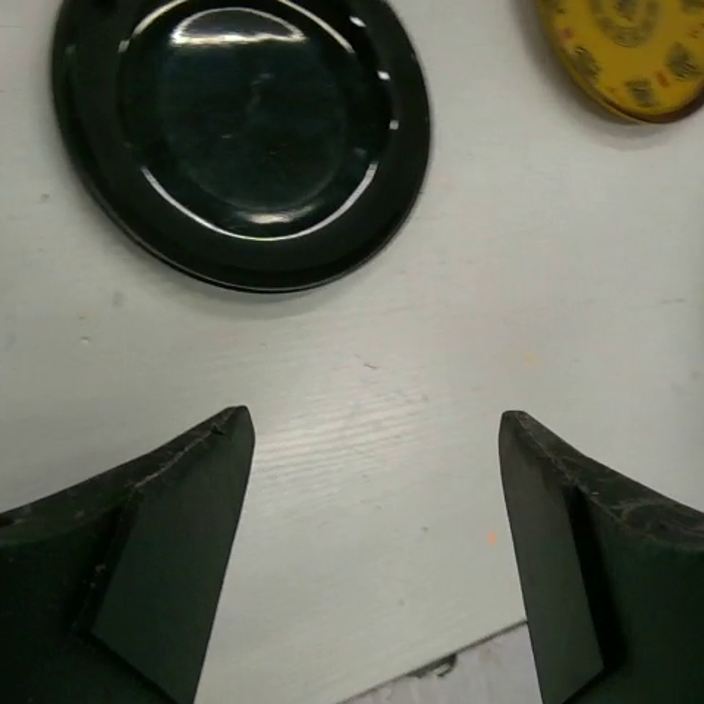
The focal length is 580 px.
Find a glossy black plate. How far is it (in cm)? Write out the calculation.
Location: (250, 135)
Edge pixels: (68, 145), (429, 145)
Size in the image = 429 - 68 = 361 px
Physical size ≈ 14.6 cm
Depth = focal length · physical size / size in the image = 580 · 14.6 / 361 = 23.5 cm
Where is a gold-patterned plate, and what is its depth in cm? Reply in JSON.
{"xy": [650, 59], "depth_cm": 33.3}
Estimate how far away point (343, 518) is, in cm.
26.9
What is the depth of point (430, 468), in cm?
28.7
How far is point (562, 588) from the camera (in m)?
0.095
